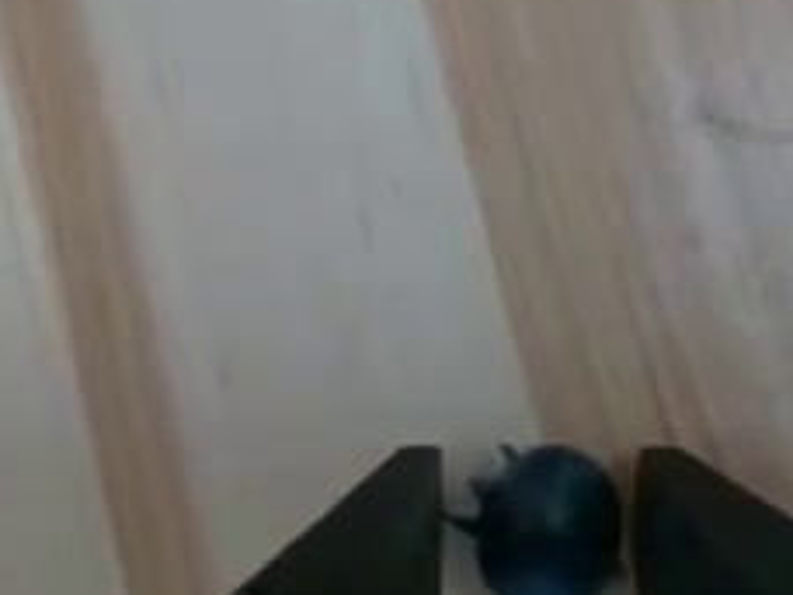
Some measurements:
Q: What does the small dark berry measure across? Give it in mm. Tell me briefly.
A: About 16 mm.
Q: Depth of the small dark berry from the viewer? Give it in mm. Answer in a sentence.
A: That's 106 mm.
